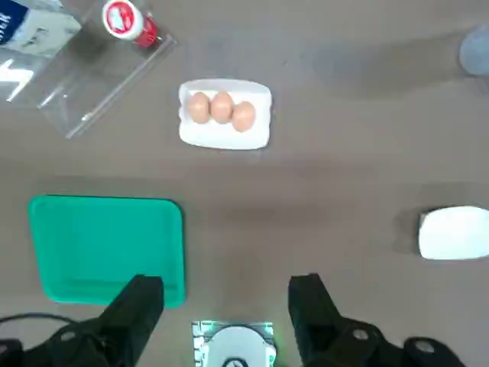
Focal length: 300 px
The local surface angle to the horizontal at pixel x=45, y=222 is 30 deg.
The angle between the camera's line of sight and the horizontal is 74 deg.
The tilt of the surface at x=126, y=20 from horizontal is 22 deg.
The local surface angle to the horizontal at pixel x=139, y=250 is 2 deg.
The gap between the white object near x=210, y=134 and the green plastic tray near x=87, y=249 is 129 mm.
